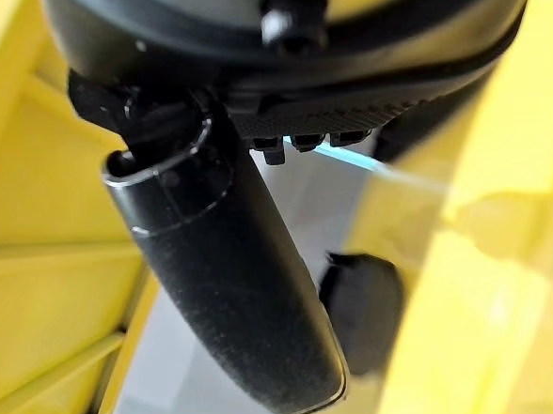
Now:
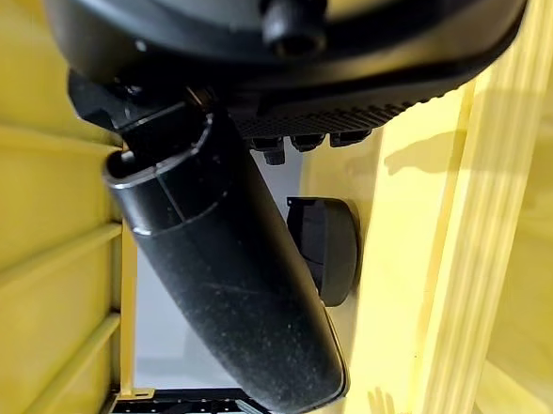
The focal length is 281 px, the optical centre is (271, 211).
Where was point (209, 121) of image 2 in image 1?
on the gripper
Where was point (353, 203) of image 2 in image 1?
[401, 265]
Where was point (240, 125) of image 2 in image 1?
on the gripper
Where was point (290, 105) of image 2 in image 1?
on the gripper
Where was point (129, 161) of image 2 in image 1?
on the gripper
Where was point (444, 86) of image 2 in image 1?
on the gripper
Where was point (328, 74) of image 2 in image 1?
on the gripper
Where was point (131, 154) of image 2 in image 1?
on the gripper
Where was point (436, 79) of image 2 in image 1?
on the gripper
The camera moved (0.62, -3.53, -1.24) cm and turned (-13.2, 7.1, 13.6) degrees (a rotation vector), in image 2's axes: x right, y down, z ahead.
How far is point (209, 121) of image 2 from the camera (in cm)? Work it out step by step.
In image 1: it moves with the camera, so can't triangulate
Estimated depth ≈ 5.7 cm
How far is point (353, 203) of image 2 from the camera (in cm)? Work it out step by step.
In image 1: (401, 265)
Lens distortion: small
Without the rotation = (401, 265) rotated by (13.2, -7.1, -13.6) degrees = (361, 173)
Shift in y = 173 - 203 = -30 px
Pixels from centre = 173 - 211 = -38 px
Depth = (focal length · move down - pixels from centre · move ahead) / shift = (281 · (-3.53) - (-38) · (-1.24)) / (-30) = (-991.93 - 47.12) / (-30) = -1039.05 / (-30) = 34.6 cm
